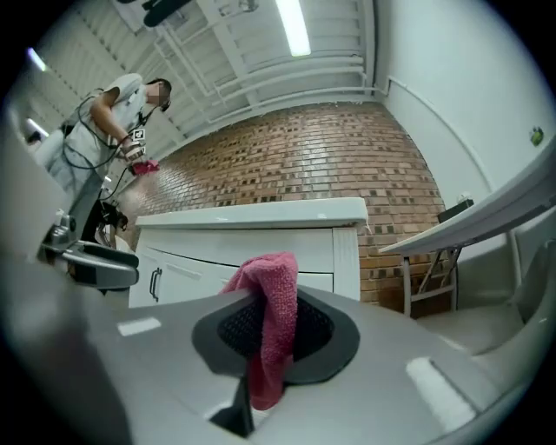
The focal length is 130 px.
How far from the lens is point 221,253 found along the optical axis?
32.4cm

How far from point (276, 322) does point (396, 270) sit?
2.685 ft

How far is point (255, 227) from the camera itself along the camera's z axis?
31.1 centimetres

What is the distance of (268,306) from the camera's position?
0.276ft

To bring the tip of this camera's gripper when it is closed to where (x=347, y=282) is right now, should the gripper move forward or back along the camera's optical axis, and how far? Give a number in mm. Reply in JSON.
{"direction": "forward", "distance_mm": 113}

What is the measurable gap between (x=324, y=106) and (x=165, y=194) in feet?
7.796

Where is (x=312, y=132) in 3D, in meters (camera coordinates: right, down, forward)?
(0.306, -0.819, 1.076)

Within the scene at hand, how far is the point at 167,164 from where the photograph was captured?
1.945 m

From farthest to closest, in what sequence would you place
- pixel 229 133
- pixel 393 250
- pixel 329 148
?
1. pixel 229 133
2. pixel 329 148
3. pixel 393 250

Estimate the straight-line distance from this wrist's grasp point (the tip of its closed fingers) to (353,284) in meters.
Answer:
0.195

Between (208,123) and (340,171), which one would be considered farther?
(208,123)

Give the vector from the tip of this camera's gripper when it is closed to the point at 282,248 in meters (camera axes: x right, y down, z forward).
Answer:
(0.014, 0.009, 0.178)

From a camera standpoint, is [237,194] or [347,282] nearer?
[347,282]

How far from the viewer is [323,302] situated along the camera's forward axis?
0.071 m

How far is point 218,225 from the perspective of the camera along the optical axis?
332 millimetres

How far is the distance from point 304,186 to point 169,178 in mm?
2062

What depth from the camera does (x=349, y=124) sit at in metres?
1.000

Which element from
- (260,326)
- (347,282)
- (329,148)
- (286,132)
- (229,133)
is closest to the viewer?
(260,326)

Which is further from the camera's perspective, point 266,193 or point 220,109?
point 220,109

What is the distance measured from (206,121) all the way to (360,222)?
270.9cm

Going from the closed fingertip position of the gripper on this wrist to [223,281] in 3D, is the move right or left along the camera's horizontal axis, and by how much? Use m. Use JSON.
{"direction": "left", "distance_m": 0.129}

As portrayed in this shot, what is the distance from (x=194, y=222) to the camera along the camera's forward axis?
0.340m

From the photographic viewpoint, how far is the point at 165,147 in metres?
2.143

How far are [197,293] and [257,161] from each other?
1103mm

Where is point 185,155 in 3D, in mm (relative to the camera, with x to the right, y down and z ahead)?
(-1543, -1068, 1756)

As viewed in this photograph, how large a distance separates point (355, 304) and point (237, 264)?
0.928 feet

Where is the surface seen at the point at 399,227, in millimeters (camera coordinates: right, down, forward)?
(710, 42, 620)
